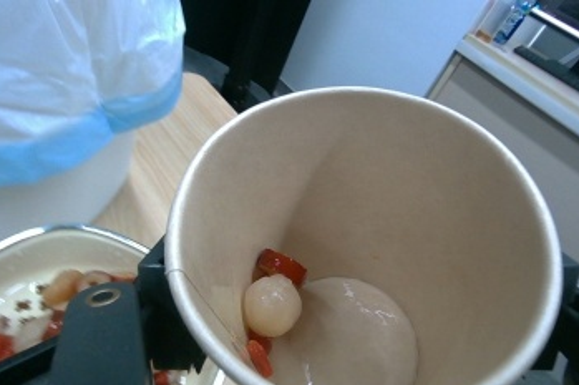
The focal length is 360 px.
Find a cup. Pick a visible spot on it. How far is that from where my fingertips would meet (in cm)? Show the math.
Where the fingertips would meet: at (337, 220), depth ≈ 11.2 cm
Cup: at (423, 206), depth ≈ 11.1 cm
Forward = object depth - fingertip depth = 11.1 - 11.2 = -0.1 cm
Right of the fingertips ≈ 2.6 cm
Down from the fingertips ≈ -0.4 cm
Straight-line distance = √(forward² + right² + down²) = √((-0.1)² + 2.6² + (-0.4)²) = 2.6 cm
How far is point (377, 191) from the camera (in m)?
0.122
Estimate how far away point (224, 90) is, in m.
1.706
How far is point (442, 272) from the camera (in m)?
0.111
